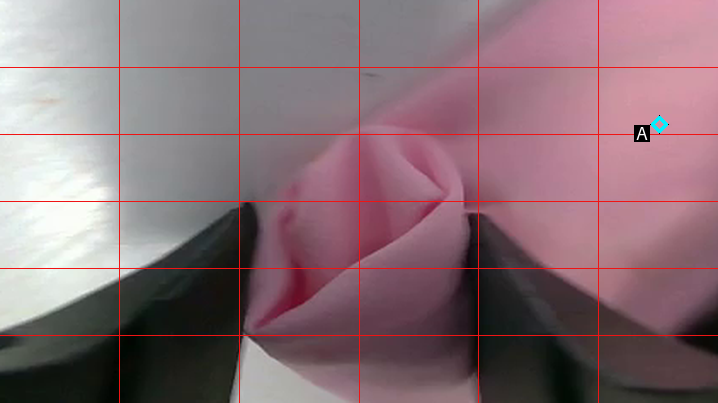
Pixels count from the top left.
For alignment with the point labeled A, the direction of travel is right.
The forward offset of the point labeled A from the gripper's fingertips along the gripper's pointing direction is 30 millimeters.
